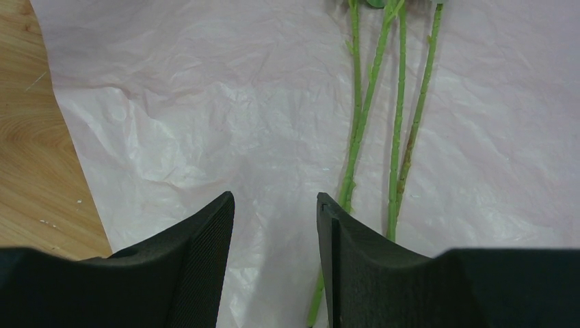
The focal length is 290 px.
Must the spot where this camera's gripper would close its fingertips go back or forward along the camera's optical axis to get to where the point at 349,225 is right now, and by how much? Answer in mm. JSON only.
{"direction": "back", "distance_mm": 51}

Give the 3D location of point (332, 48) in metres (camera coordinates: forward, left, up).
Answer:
(0.256, -0.040, 0.100)

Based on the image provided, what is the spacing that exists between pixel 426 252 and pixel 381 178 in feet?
0.19

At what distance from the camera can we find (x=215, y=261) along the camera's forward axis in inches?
4.27

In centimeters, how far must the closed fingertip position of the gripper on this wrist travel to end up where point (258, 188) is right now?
6.1

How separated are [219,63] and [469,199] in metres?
0.22

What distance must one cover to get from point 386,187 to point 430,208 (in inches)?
1.30

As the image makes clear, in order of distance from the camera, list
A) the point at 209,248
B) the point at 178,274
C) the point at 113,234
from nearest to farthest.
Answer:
1. the point at 178,274
2. the point at 209,248
3. the point at 113,234

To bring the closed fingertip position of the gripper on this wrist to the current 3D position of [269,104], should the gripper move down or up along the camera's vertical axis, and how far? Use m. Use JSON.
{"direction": "up", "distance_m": 0.065}

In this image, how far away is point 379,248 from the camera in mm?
78

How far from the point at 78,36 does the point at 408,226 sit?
0.32 metres

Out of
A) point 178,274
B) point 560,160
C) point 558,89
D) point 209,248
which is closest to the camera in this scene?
point 178,274

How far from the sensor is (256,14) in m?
0.27

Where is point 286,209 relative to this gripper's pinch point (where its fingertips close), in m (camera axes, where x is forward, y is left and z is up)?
(0.055, -0.005, -0.013)

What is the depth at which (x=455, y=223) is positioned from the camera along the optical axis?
0.654ft

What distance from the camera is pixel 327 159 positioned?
0.22 m

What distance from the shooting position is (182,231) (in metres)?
0.09

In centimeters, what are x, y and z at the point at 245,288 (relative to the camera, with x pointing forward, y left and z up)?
(18.5, 2.6, -8.0)

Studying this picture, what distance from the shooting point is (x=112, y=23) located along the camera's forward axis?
27.0cm

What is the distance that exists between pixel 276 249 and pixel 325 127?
0.10m

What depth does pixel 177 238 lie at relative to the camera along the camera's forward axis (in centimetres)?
8.5

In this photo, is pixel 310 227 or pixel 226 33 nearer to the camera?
pixel 310 227

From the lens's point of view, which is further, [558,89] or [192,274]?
[558,89]

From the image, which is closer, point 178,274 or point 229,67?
point 178,274

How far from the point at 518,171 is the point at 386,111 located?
0.338 ft

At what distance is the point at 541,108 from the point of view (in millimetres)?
229

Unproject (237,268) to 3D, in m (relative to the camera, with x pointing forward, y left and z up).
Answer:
(0.189, 0.032, -0.068)
